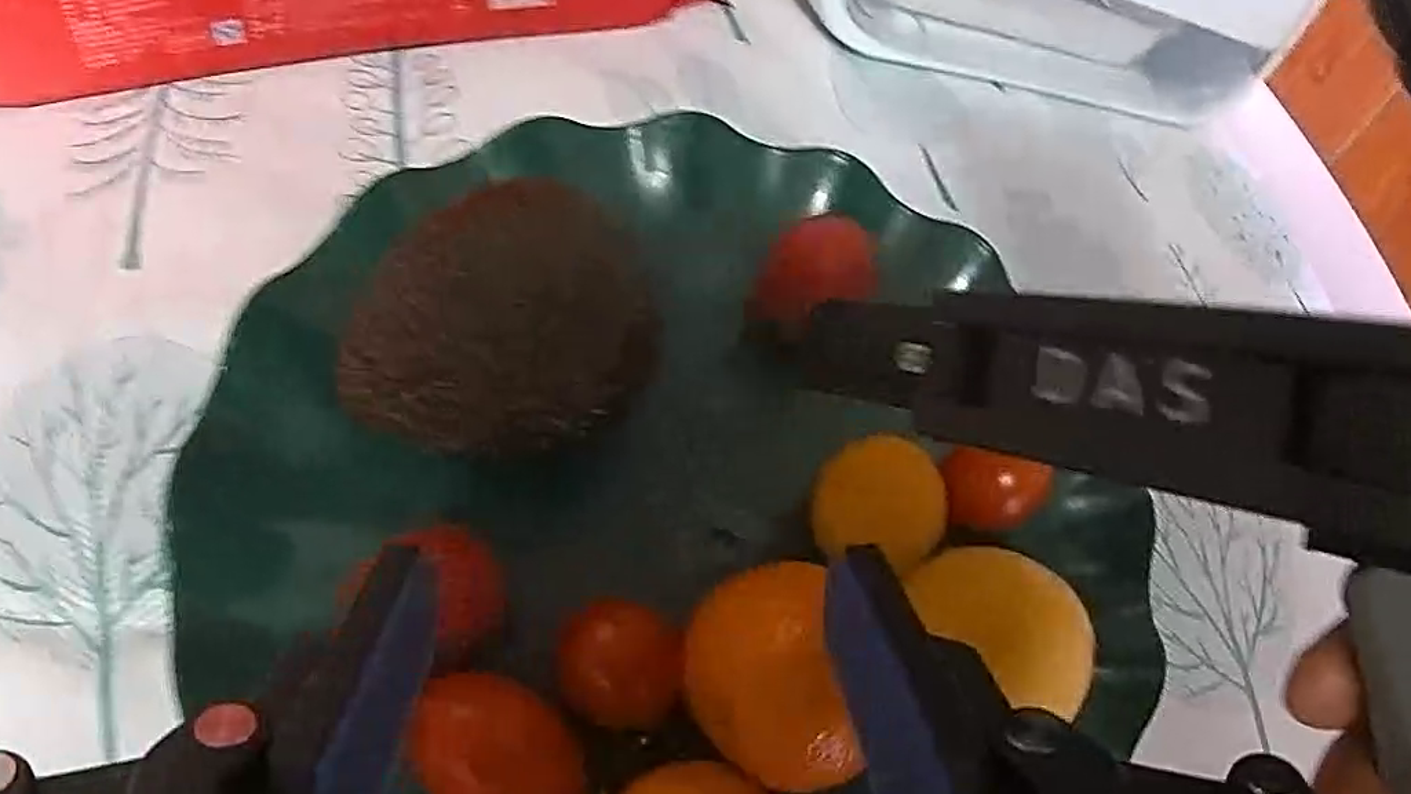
Which has less clearance from the photo's top edge, the dark avocado located at column 493, row 320 or the orange located at column 762, row 689?
(1) the orange
(2) the dark avocado
Answer: (2) the dark avocado
Which side of the dark avocado located at column 493, row 320 would you tap to send it toward the middle of the picture, left or right?
(1) left
(2) right
Answer: (1) left
Should a centred tool travel towards or away from the right side of the frame to grab the dark avocado located at column 493, row 320?
(1) away from
(2) towards
Answer: (1) away from
